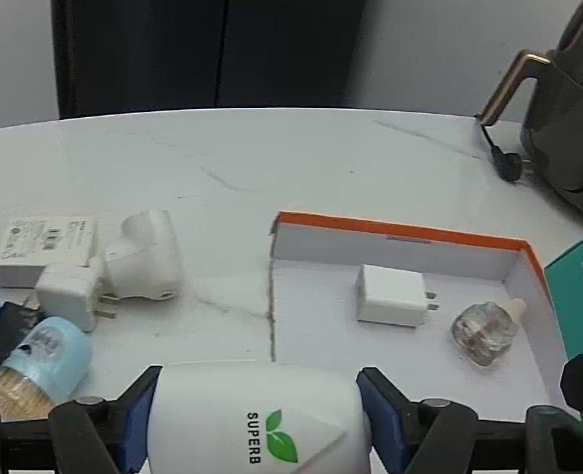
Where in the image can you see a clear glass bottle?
[486,333]

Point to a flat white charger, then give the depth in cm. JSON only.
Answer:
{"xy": [47, 243], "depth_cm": 33.7}

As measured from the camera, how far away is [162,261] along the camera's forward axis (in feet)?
1.064

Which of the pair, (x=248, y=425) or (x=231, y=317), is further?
(x=231, y=317)

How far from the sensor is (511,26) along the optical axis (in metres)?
0.907

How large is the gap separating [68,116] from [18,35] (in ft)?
0.957

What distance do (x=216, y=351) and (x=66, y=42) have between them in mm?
1100

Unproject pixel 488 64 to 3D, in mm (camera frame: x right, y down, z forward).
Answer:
(435, -383, 994)

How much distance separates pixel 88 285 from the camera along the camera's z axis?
29.9 cm

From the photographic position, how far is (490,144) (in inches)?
23.89

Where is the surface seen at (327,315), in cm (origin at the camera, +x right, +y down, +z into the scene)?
(2.6, 5.7, 36.4)

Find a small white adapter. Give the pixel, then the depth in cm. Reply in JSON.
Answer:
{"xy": [67, 293], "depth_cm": 29.3}

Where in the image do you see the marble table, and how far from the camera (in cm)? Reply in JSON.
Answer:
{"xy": [147, 164], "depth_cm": 47.1}

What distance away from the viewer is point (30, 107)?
114.2cm

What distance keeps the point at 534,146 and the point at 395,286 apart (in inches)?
13.73

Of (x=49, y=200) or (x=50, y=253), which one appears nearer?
(x=50, y=253)

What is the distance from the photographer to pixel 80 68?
1.152 m

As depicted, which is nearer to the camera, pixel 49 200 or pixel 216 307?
pixel 216 307

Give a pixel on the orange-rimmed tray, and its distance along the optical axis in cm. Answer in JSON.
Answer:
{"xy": [406, 232], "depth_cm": 38.8}

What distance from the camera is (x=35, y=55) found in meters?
1.057

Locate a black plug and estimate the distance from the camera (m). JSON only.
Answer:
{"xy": [7, 333], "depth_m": 0.281}

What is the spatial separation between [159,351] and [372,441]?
8.92 inches

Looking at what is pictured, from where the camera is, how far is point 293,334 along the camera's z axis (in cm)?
34.6
